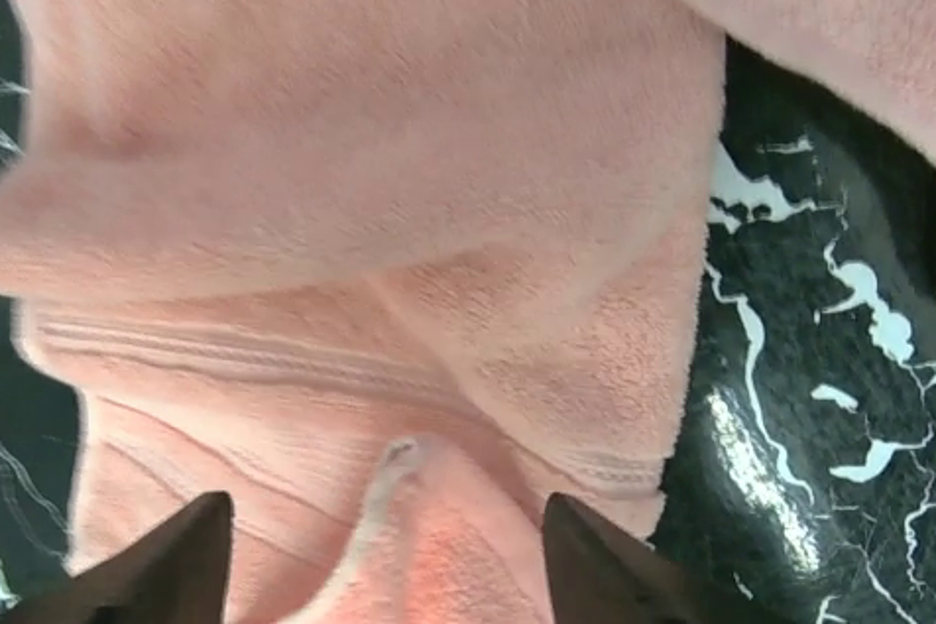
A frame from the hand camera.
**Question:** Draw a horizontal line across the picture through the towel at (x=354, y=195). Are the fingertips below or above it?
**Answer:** below

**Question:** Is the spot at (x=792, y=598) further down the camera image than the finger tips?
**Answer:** yes

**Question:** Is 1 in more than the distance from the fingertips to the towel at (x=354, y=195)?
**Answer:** no

